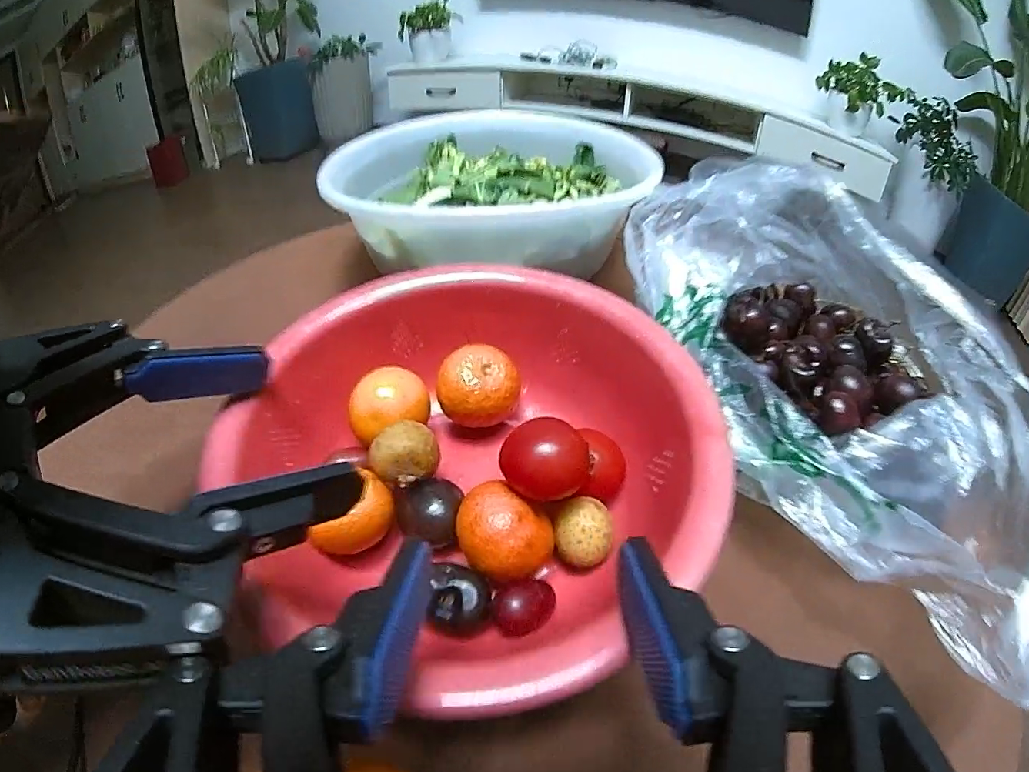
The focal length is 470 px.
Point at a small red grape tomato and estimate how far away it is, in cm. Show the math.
Location: (523, 606)
Edges: (495, 617), (556, 598)
Span in the image = sqrt((556 - 495)^2 + (617 - 598)^2) = 64 px
Real span ≈ 2.2 cm
Depth = focal length * real span / span in the image = 470 * 2.2 / 64 = 16.2 cm
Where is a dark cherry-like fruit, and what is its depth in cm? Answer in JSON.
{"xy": [457, 598], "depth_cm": 15.2}
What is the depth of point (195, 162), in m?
2.050
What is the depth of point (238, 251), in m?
1.319
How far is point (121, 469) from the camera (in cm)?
20.8
